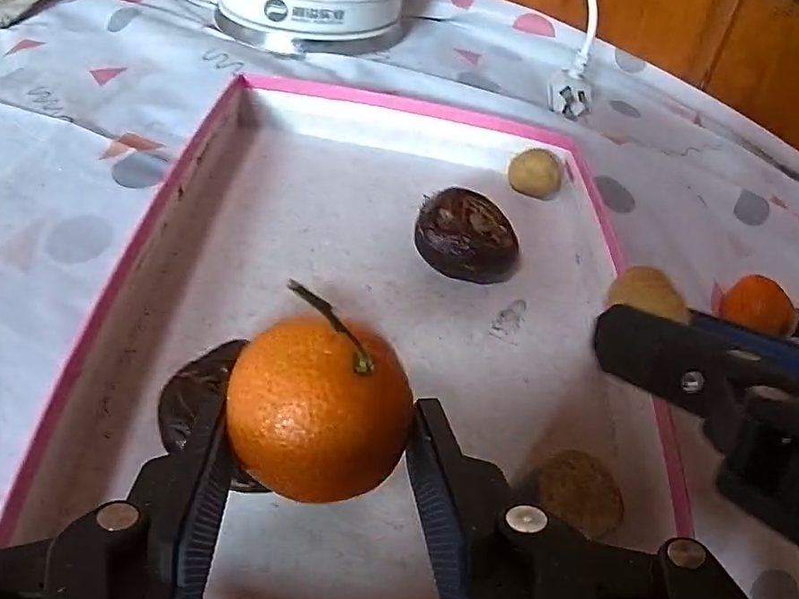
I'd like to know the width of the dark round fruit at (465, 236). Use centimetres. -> ~4.6 centimetres.
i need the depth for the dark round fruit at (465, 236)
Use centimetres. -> ~21.3 centimetres.
